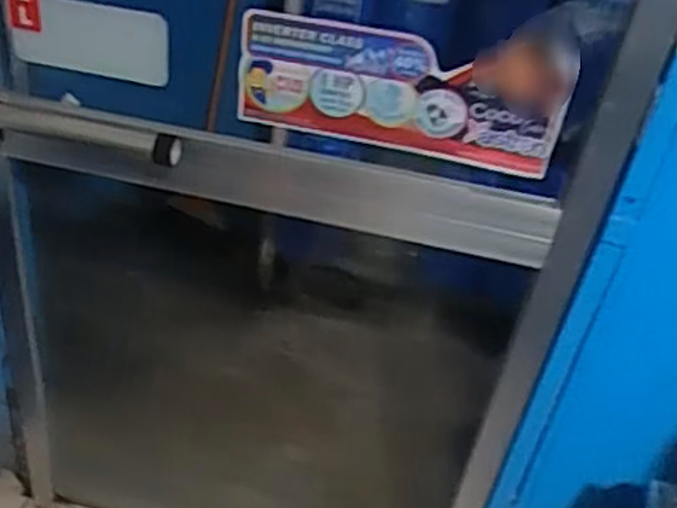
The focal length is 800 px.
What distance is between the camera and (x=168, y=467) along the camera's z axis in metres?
1.955

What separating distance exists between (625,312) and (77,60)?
2.695ft

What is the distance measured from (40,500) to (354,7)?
52.90 inches

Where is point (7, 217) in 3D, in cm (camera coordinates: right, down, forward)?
(-57.5, -6.5, 134.4)

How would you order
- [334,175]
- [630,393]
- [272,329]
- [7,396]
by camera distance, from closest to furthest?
1. [334,175]
2. [630,393]
3. [7,396]
4. [272,329]

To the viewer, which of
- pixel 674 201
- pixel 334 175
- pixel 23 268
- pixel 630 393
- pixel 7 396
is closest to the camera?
pixel 674 201

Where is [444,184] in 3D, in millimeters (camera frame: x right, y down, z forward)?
(135, -90, 1057)

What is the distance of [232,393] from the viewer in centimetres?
212.3

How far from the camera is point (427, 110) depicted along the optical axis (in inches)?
39.32

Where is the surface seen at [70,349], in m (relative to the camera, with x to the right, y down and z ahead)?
(-0.708, 0.252, 2.056)

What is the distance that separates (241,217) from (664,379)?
53.13 inches

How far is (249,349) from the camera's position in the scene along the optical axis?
220.0 centimetres

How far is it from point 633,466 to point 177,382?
3.931 feet

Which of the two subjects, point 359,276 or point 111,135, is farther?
point 359,276

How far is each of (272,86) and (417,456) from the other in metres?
1.269

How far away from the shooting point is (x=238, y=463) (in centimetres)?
199.8

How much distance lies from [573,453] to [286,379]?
3.152ft

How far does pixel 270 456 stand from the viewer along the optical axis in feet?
6.608

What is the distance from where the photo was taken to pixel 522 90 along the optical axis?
37.05 inches

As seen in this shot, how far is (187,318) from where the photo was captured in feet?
7.227

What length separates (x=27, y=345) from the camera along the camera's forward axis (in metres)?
1.564

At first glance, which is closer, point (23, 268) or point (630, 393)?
point (630, 393)
